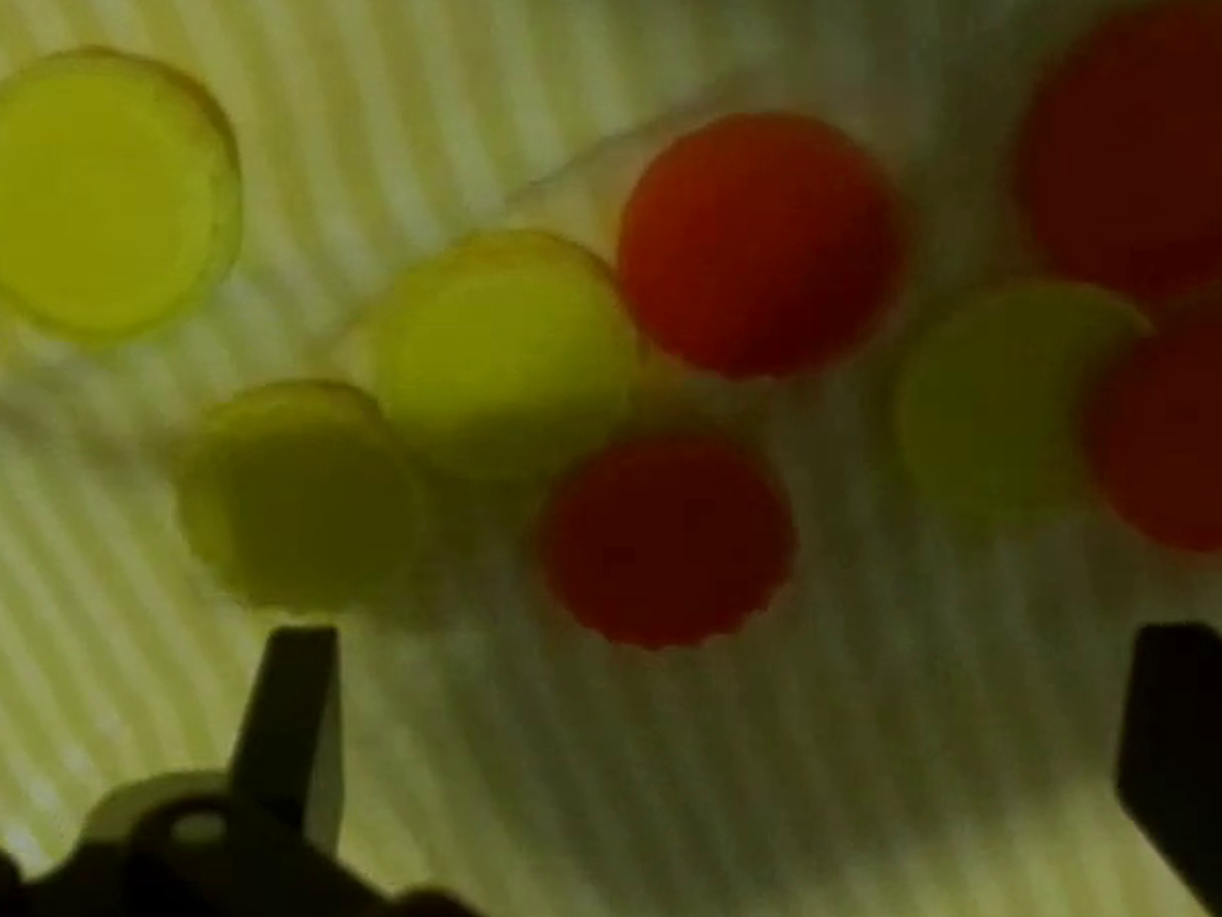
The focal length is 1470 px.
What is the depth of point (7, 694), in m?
0.205
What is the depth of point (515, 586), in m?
0.190
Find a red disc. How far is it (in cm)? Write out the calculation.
Pixel: (756, 224)
Edge pixels: (620, 245), (903, 245)
Span in the image = 903 − 620 = 283 px
Actual span ≈ 3.1 cm
Depth = focal length × actual span ÷ span in the image = 1470 × 3.1 ÷ 283 = 16.1 cm
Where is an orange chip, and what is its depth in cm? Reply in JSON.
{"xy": [1176, 147], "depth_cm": 15.5}
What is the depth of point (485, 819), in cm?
20.7
